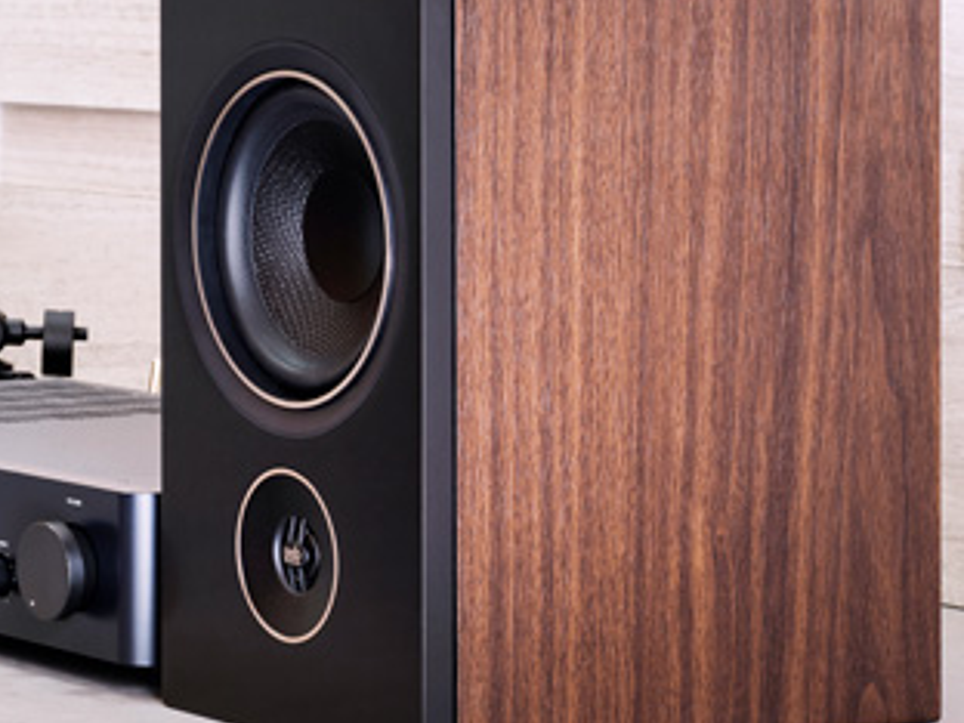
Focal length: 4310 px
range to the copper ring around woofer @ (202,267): 1.86 meters.
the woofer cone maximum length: 0.14 meters.
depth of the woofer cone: 1.86 meters.
